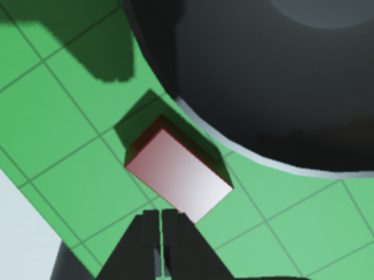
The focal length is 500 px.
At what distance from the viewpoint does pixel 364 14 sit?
0.227 metres

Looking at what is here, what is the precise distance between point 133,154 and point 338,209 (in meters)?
0.115

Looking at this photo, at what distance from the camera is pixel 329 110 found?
0.226 m

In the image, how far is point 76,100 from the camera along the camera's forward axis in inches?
9.26

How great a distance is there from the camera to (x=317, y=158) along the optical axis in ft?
0.694

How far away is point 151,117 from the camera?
241 mm

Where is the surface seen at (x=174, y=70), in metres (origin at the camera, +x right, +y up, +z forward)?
(-0.005, 0.027, 0.195)

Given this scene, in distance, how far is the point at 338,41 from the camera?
0.755 feet

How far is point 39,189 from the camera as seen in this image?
0.250 meters

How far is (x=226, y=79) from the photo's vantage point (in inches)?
8.47

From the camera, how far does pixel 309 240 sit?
27.3 cm

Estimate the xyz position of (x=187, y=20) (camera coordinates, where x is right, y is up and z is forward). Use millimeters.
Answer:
(0, 49, 207)

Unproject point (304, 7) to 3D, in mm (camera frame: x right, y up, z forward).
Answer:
(51, 58, 224)
